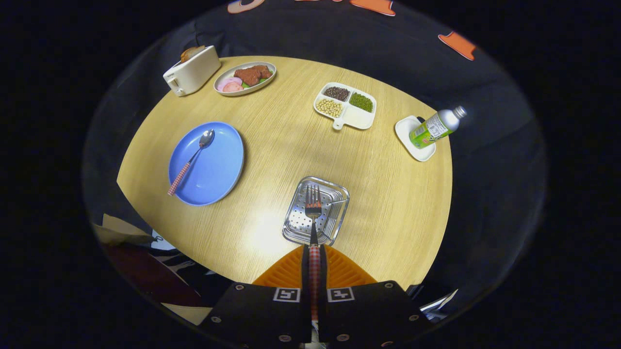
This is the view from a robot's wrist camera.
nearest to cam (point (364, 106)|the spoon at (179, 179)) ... The spoon at (179, 179)
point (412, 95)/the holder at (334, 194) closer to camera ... The holder at (334, 194)
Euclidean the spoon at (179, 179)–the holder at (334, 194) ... 339 mm
